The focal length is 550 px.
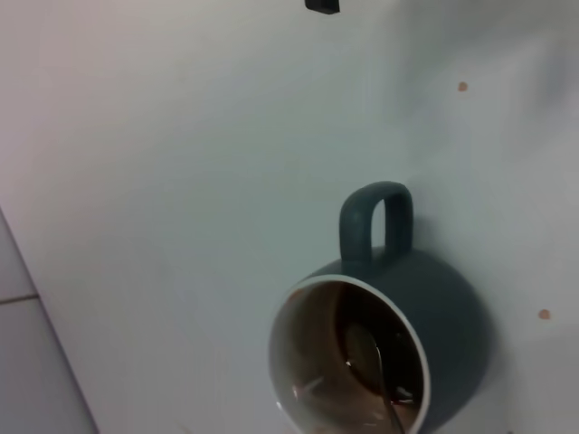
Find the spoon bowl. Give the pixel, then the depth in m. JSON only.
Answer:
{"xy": [362, 345], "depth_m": 0.311}

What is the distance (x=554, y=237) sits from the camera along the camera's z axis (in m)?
0.27

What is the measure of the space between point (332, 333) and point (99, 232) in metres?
0.23

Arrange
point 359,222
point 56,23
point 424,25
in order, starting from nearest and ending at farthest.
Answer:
1. point 359,222
2. point 424,25
3. point 56,23

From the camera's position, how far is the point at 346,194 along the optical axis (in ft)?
1.07

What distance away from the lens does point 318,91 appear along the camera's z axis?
0.33m

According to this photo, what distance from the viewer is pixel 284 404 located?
25.6 cm

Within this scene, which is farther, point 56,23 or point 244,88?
point 56,23

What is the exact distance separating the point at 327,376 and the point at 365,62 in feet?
0.58

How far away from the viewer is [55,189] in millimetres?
479

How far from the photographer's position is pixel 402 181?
0.31 metres

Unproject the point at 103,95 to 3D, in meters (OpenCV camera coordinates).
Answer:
(-0.142, -0.098, 0.439)

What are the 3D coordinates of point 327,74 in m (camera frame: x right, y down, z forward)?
(0.026, -0.087, 0.330)

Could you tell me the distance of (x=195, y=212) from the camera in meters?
0.39

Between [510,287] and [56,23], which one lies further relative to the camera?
[56,23]

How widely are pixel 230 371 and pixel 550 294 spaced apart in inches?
8.42

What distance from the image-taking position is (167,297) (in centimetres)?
41.4

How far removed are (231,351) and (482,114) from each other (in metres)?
0.22
